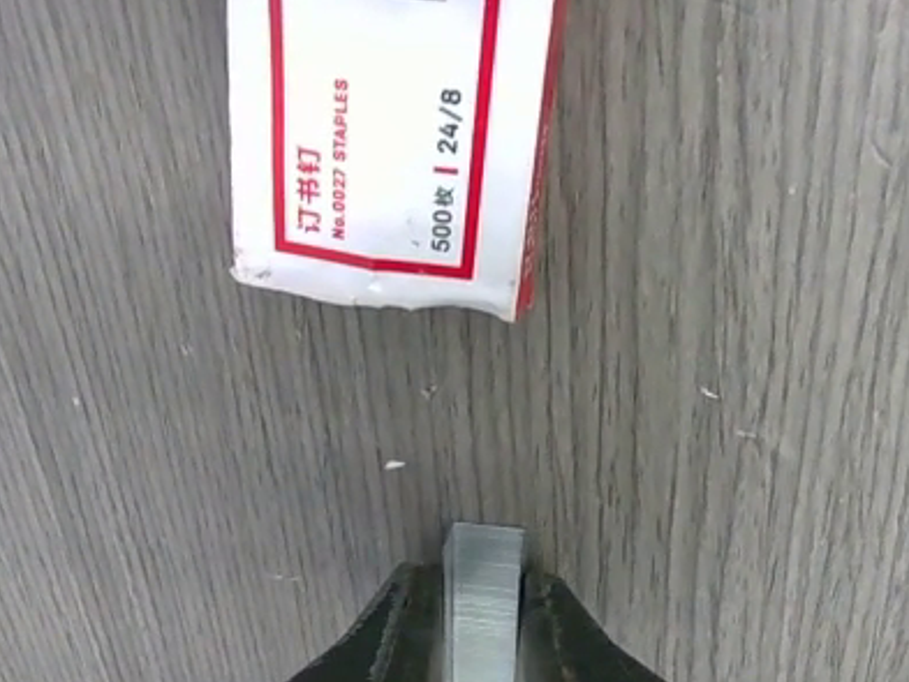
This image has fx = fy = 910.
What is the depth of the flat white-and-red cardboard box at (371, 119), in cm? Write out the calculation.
Physical size ~ 3.9 cm
Edges: (230, 119), (551, 119)
Size in the image = 551 - 230 = 321 px
Distance from the camera = focal length * physical size / size in the image = 910 * 3.9 / 321 = 11.1 cm
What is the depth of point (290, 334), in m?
0.136
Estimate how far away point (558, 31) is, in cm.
10.6
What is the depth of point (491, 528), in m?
0.146
